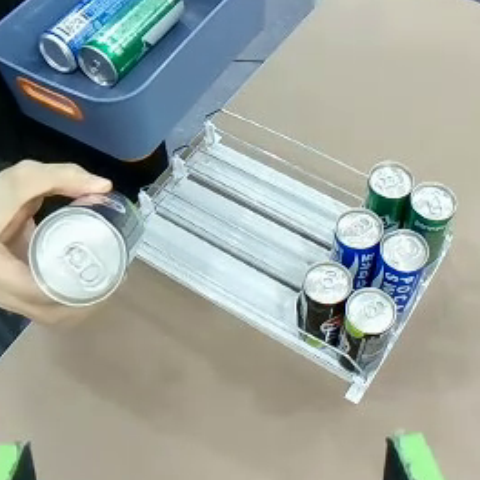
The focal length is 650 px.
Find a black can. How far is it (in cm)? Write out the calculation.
Pixel: (328, 286)
Endpoints: (298, 297), (344, 309)
Size in the image = √((344 - 298)² + (309 - 297)²) = 48 px
True size ≈ 4.9 cm
Distance = focal length · true size / size in the image = 650 · 4.9 / 48 = 66.4 cm
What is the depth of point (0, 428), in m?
0.738
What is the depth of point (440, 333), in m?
0.753
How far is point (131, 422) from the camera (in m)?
0.731
